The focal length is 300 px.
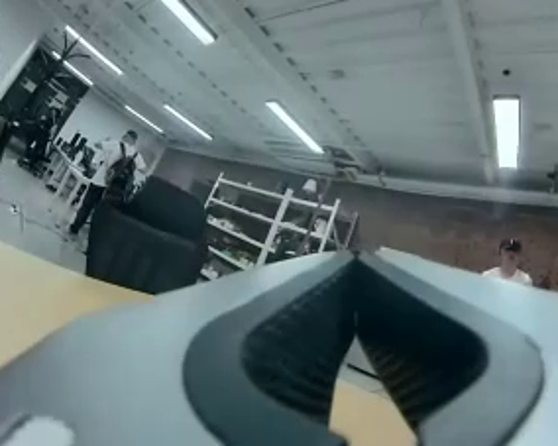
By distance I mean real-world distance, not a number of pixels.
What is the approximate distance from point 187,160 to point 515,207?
3901mm

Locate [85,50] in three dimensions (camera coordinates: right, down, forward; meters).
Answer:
(-2.471, -1.835, 3.044)

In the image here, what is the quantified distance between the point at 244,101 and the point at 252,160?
0.992 m

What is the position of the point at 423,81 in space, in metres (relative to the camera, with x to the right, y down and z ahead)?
(0.904, -0.863, 1.577)

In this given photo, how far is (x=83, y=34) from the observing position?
110.61 inches

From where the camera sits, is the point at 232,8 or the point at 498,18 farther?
the point at 232,8

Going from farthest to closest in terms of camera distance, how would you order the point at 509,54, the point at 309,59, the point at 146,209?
the point at 309,59 → the point at 509,54 → the point at 146,209

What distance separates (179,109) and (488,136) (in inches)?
136.45

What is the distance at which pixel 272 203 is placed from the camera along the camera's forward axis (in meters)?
3.746

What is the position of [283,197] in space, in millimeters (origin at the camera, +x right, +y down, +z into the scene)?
(51, -282, 3446)

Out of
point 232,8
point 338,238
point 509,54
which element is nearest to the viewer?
point 509,54

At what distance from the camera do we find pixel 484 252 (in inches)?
93.99

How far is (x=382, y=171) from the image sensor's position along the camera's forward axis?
3.195 metres

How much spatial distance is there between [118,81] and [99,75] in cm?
29.5

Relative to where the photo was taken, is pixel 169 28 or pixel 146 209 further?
pixel 169 28

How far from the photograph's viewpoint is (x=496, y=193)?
2208 millimetres

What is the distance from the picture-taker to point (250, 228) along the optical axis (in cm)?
381.0

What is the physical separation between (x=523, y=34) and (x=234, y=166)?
11.657 feet

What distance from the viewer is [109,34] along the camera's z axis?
2806 millimetres

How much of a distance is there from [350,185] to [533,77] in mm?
2492

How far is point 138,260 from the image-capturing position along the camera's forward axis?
2.593ft

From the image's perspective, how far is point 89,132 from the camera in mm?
3696

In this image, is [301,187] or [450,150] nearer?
[450,150]
